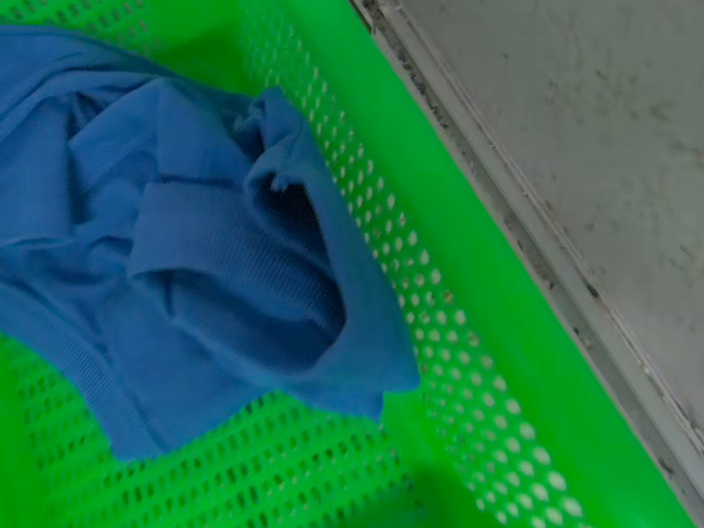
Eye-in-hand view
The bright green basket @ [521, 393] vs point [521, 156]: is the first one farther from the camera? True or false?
false
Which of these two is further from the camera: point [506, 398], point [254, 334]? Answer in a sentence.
It would be point [254, 334].
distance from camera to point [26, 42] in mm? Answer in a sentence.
It's about 208 millimeters away.
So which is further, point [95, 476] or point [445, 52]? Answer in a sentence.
That's point [445, 52].
